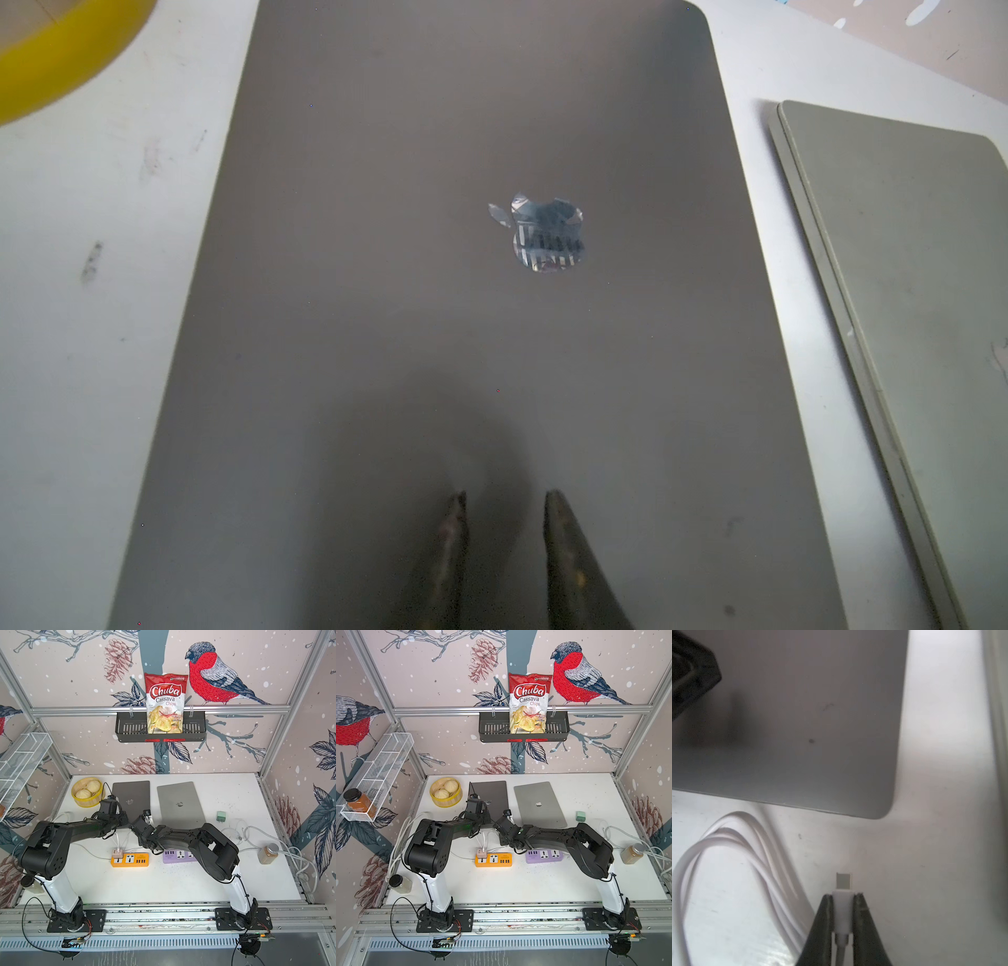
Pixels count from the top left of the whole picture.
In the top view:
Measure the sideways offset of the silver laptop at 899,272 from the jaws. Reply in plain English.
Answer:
In the left-right direction, the silver laptop at 899,272 is displaced from the claw by 20.6 centimeters right.
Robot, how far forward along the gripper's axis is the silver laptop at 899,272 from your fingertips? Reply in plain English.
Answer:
Only counting the approach direction, the silver laptop at 899,272 is forward of the fingertip plane by 10.9 centimeters.
